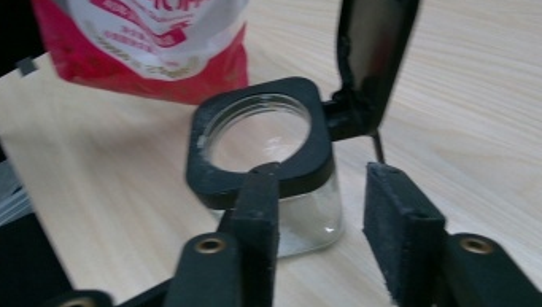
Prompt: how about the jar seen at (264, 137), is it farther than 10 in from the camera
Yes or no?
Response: No.

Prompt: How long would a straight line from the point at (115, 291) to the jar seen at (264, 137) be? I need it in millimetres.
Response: 148 mm.

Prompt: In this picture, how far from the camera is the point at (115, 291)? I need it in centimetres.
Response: 23.1 cm.

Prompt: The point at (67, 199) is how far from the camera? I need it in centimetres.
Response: 30.0 cm.

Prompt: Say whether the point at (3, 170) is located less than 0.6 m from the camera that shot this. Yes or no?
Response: No.

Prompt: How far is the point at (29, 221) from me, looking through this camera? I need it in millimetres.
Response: 395 mm.

